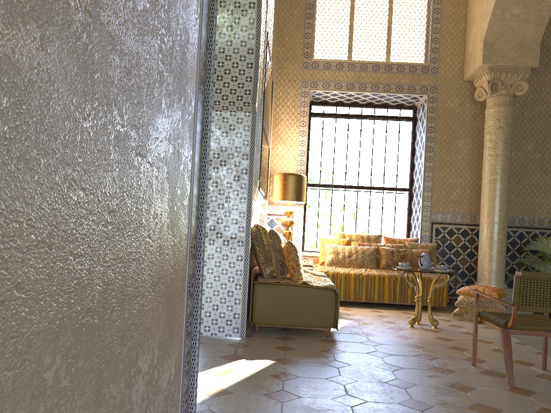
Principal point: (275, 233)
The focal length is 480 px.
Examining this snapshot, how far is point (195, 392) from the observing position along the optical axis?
120 inches

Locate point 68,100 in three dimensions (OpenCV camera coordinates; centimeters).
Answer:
(-54, -34, 124)

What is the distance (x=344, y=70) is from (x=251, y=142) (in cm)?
599

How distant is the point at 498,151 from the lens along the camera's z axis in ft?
34.2

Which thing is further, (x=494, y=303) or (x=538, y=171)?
(x=538, y=171)

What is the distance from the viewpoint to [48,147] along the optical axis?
115 centimetres

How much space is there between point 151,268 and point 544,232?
11.5m

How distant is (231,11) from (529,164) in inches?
329

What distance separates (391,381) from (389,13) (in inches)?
386

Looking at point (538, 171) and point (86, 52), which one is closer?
point (86, 52)

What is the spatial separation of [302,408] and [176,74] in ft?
9.54

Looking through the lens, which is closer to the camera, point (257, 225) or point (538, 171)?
point (257, 225)

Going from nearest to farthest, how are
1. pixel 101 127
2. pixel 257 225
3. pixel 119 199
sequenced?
1. pixel 101 127
2. pixel 119 199
3. pixel 257 225

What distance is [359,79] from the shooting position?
11459 millimetres

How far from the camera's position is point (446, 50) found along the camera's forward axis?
37.4 feet

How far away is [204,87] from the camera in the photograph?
296 cm

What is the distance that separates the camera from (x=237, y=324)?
6514 millimetres

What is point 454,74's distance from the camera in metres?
11.4

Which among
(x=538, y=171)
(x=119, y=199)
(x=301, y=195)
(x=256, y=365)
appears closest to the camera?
(x=119, y=199)

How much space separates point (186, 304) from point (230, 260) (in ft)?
12.2

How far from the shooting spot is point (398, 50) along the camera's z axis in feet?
38.5

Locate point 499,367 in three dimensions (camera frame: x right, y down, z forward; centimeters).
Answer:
(269, 161, 571)

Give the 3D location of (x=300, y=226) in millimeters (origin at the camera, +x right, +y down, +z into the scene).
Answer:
(603, -168, 11483)
